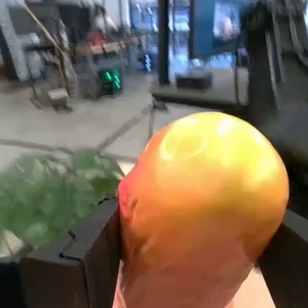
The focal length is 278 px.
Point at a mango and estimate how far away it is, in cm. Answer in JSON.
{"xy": [202, 205], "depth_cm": 7.3}
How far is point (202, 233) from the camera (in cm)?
7.5
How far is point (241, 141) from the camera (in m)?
0.077
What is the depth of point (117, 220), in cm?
8.9
